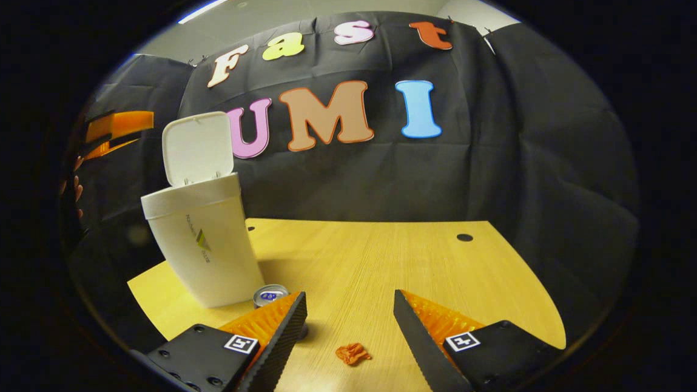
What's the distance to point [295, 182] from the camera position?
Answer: about 80.9 centimetres
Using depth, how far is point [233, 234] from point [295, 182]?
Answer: about 52.1 centimetres
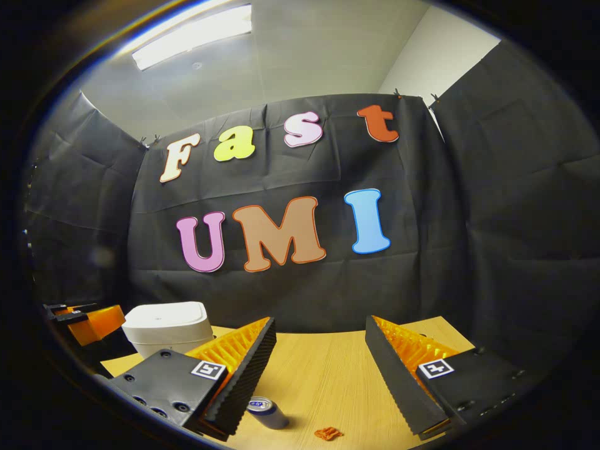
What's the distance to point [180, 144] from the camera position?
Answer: about 94.9 centimetres
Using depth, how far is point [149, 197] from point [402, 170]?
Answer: about 136.3 centimetres
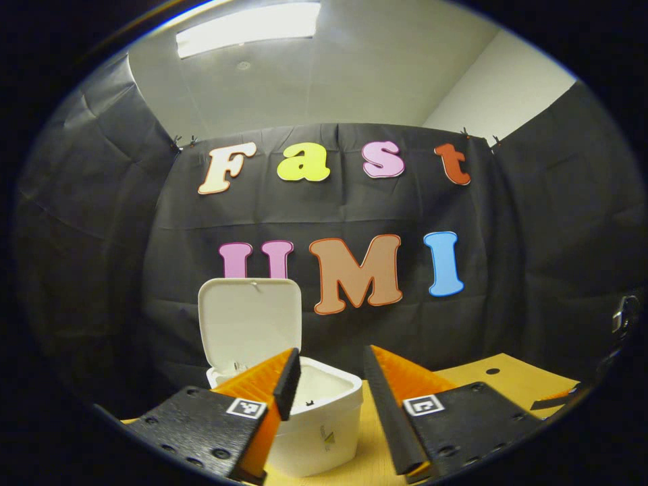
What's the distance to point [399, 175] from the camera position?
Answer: about 78.1 centimetres
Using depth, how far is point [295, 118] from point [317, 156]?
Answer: about 159.4 centimetres
